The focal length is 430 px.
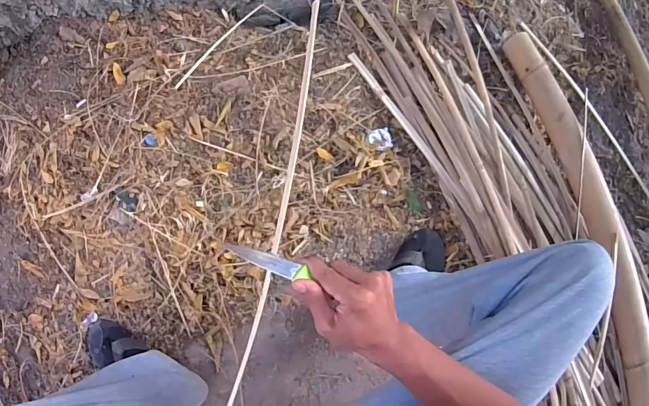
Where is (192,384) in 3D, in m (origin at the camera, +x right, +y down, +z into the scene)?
(-0.218, 0.330, 0.692)

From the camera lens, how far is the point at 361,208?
0.891 m

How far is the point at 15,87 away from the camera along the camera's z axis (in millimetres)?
763

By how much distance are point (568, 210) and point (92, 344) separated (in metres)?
1.062

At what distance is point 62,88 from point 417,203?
824 millimetres

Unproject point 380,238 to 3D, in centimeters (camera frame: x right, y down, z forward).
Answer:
(11.6, 7.5, 89.0)

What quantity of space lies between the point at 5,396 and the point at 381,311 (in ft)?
2.740

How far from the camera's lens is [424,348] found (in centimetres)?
44.7

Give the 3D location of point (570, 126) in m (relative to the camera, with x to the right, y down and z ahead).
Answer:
(0.577, -0.150, 0.866)

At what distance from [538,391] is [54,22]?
1.158 meters

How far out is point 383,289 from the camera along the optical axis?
1.437ft

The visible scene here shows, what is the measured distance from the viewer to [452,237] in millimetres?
885

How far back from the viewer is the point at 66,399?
0.497 m

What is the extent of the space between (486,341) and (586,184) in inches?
21.87

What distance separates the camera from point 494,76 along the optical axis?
3.201 ft

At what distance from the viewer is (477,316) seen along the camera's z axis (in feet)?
1.868

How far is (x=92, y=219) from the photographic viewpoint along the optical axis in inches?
31.13
